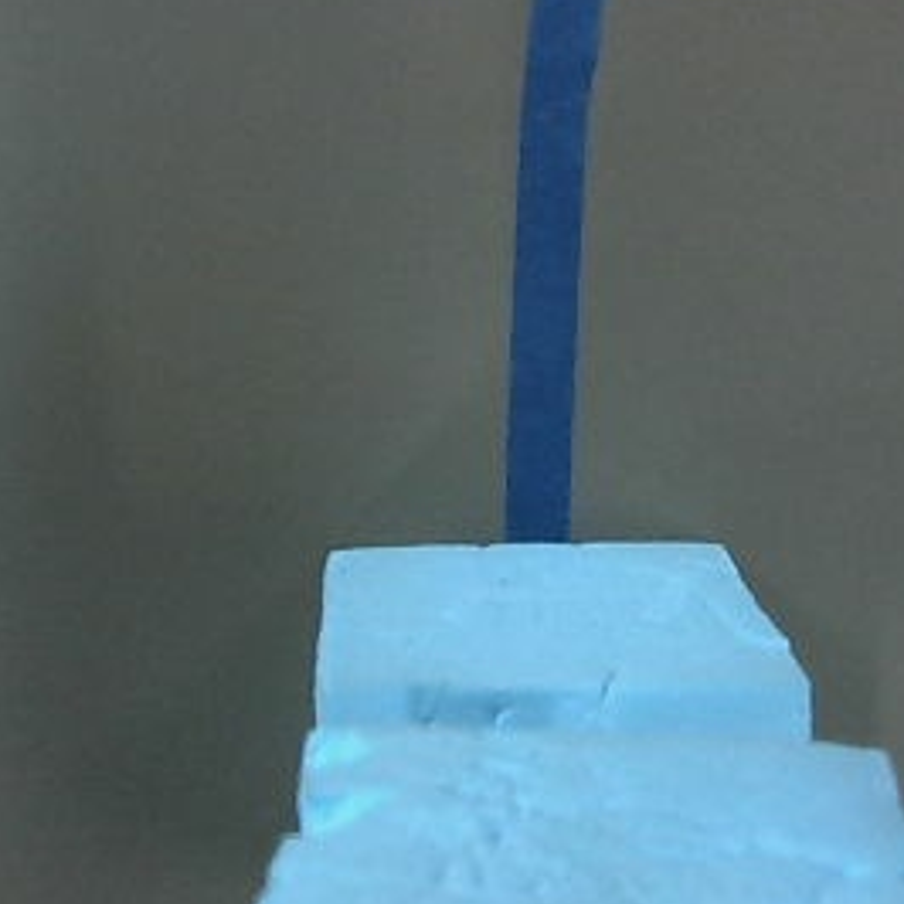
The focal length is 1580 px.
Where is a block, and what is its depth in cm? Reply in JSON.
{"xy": [586, 640], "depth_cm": 20.2}
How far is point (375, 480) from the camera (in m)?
0.24
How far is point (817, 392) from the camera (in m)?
0.24
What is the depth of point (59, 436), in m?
0.24
